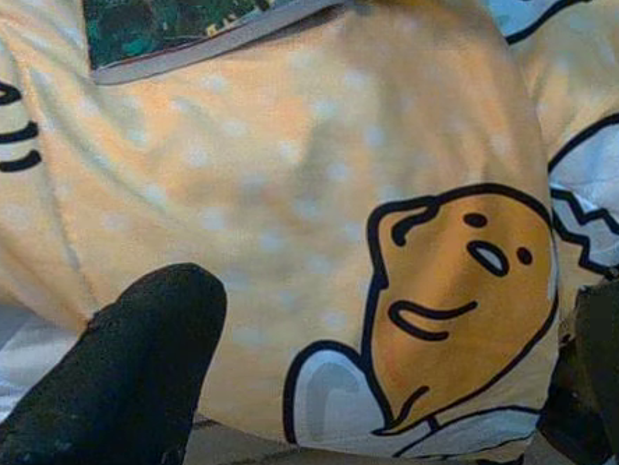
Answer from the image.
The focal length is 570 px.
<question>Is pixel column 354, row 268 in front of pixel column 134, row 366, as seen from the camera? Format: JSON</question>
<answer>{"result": false}</answer>
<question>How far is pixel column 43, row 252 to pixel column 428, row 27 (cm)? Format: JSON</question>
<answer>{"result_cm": 22.0}</answer>
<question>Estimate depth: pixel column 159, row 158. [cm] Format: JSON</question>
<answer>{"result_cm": 27.3}</answer>
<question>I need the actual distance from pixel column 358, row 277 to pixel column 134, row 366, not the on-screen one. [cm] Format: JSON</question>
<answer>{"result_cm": 22.7}</answer>
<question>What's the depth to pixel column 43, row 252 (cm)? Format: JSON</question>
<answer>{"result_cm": 26.1}</answer>
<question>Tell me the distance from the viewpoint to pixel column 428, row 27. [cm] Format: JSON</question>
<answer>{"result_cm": 29.9}</answer>
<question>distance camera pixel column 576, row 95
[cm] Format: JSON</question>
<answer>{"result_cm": 30.7}</answer>
